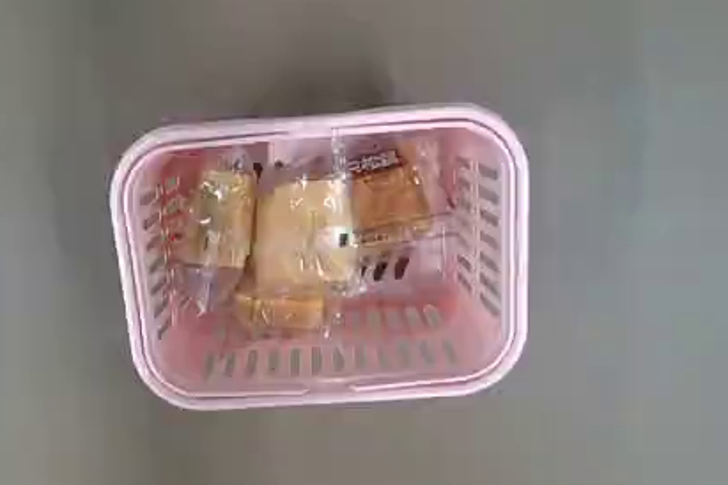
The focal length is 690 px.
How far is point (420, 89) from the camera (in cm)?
57.5
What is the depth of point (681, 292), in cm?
60.6
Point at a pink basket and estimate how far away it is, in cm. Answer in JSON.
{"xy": [438, 330], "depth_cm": 55.5}
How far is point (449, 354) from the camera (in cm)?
51.6
